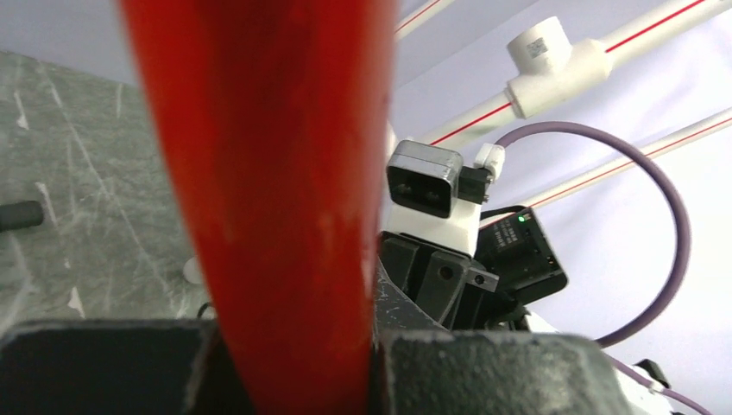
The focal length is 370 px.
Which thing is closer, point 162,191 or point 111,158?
point 111,158

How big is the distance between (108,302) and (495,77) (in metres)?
0.81

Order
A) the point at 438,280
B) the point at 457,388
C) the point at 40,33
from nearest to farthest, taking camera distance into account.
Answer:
the point at 457,388 < the point at 438,280 < the point at 40,33

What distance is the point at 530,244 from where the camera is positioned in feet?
0.89

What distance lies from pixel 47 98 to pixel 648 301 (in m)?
1.00

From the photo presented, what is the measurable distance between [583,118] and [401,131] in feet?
1.28

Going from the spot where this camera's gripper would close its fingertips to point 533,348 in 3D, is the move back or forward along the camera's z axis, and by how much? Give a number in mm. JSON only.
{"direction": "back", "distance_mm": 116}

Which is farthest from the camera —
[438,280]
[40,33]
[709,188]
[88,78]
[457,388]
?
[709,188]

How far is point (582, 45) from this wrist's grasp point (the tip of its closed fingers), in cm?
23.9

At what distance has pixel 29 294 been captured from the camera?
32.4cm

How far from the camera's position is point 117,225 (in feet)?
1.38

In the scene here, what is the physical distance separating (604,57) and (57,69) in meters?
0.57

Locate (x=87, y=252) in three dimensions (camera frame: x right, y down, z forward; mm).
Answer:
(-286, 44, 380)

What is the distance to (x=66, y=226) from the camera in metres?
0.37

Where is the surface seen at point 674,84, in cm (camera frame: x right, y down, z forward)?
(58.5, -23.7, 69.7)

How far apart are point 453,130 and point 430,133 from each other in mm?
20

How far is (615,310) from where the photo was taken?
2.417ft

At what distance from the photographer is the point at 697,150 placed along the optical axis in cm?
69.5

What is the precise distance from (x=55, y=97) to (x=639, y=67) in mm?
949

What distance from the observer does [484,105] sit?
0.963ft

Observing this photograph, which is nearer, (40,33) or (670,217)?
(40,33)

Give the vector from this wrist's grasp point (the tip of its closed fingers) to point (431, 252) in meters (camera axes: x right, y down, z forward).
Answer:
(0.046, 0.008, 0.076)

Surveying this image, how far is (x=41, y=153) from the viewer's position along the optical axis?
0.38m

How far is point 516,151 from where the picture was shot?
808 mm

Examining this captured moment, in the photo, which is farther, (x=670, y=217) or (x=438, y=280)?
(x=670, y=217)

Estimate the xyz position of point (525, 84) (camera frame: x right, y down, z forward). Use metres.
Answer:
(0.119, -0.093, 0.276)

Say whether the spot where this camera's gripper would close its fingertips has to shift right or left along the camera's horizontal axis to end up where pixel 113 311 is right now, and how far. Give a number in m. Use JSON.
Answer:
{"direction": "left", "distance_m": 0.251}
